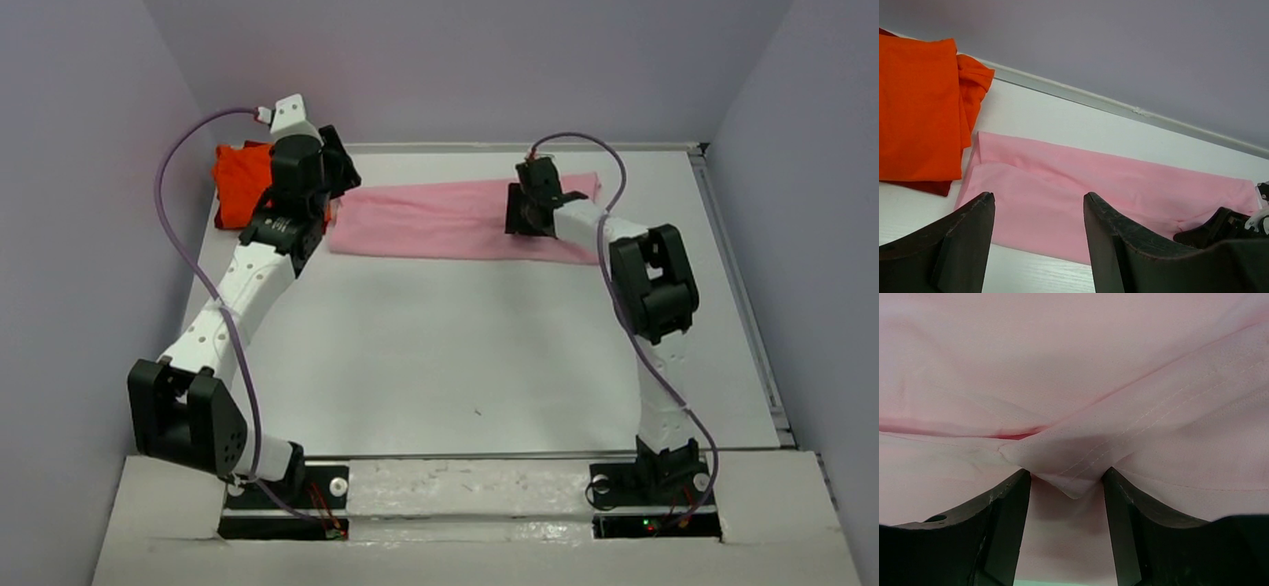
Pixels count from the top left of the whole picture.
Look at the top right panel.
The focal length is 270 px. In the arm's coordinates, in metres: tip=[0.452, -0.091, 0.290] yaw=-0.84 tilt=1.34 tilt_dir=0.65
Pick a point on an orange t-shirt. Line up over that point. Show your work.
Orange t-shirt: at (890, 100)
Going straight down, the gripper lands at: (987, 255)
Gap right in the image ≈ -0.150 m
Gap up in the image ≈ 0.182 m
Image right, in the arm's axes = (cos(yaw), sin(yaw)) = (cos(-0.84), sin(-0.84)) = (0.667, -0.745)
Image up, in the arm's axes = (-sin(yaw), cos(yaw)) = (0.745, 0.667)
Move = gap right × image right + gap up × image up = -0.150 × (0.667, -0.745) + 0.182 × (0.745, 0.667) = (0.036, 0.233) m
Goal = tip + move = (0.452, -0.091) + (0.036, 0.233) = (0.488, 0.142) m
Length of the move = √(0.036² + 0.233²) = 0.236 m
Lined up already (within 0.02 m)? 0.236 ≥ 0.02, so no
